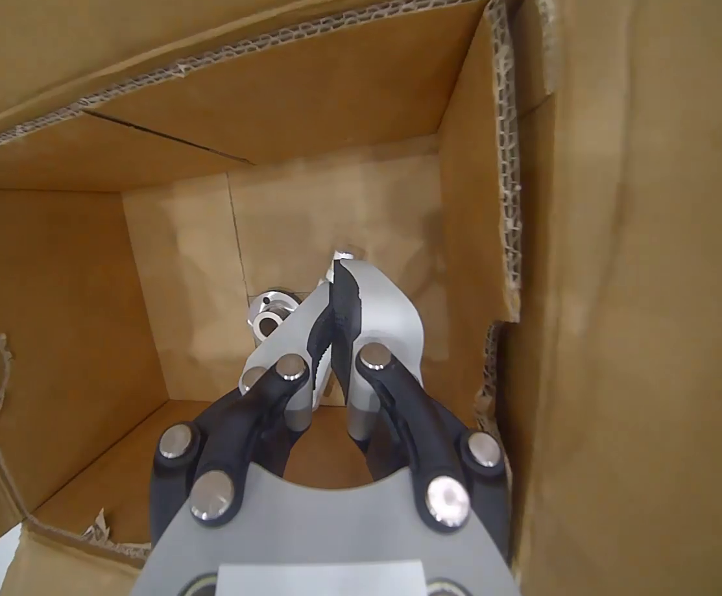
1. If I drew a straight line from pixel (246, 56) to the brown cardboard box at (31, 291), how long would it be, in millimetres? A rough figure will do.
232
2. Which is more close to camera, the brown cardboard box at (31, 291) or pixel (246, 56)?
pixel (246, 56)
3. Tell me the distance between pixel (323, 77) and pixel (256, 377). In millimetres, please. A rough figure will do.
119
